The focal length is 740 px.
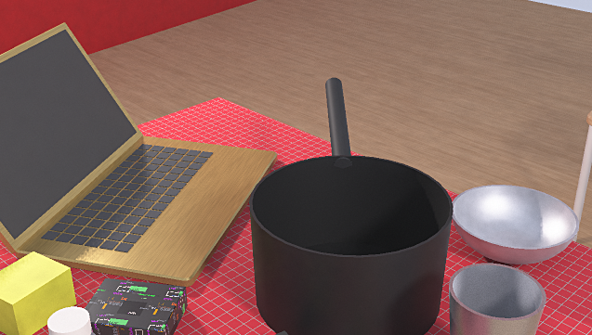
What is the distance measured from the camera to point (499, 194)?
2.950ft

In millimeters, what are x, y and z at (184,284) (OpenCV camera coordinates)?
(-119, 125, 789)

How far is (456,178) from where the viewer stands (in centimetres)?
287.4

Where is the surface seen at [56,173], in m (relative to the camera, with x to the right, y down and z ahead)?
(-0.304, 0.008, 0.933)

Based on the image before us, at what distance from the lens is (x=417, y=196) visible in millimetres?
792

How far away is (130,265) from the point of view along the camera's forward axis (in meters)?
0.81

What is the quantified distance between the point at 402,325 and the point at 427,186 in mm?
157

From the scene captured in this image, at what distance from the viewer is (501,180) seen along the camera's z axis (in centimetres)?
285.8

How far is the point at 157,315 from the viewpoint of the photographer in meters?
0.71

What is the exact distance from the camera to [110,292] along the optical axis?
0.74 m

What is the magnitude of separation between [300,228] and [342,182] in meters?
0.07

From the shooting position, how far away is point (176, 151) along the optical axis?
3.474 feet

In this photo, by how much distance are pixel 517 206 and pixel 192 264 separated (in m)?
0.40

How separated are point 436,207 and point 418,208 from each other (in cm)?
3.4

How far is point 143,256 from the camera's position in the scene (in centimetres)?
82.5

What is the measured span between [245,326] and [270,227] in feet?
0.38

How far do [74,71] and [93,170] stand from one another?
5.94 inches

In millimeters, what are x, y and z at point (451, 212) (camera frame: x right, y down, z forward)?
(149, 44, 705)
